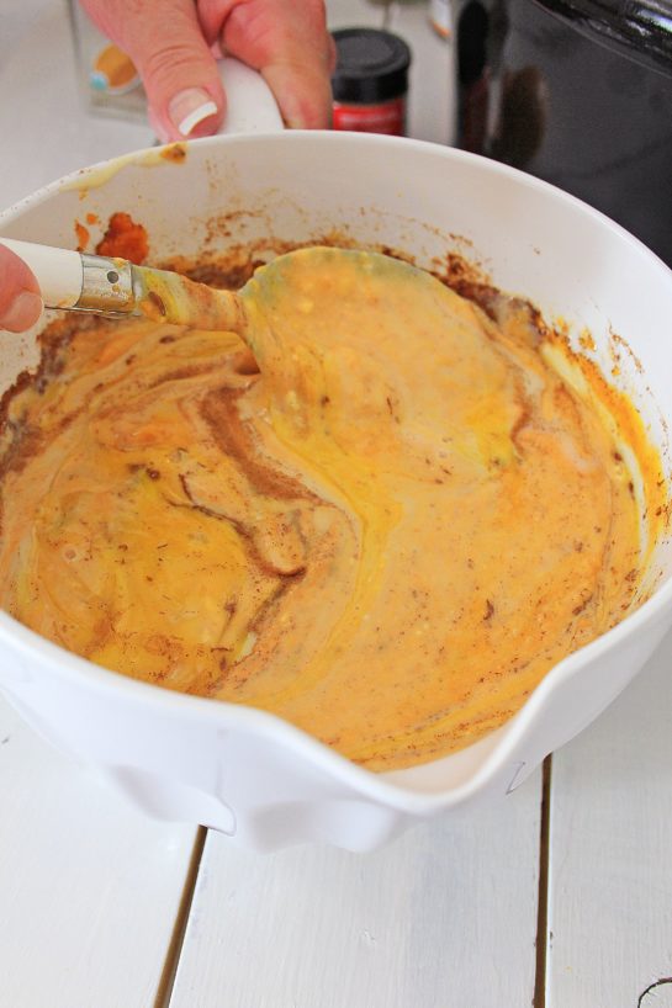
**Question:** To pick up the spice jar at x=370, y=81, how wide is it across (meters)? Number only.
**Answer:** 0.04

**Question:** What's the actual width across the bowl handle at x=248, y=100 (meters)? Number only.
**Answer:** 0.03

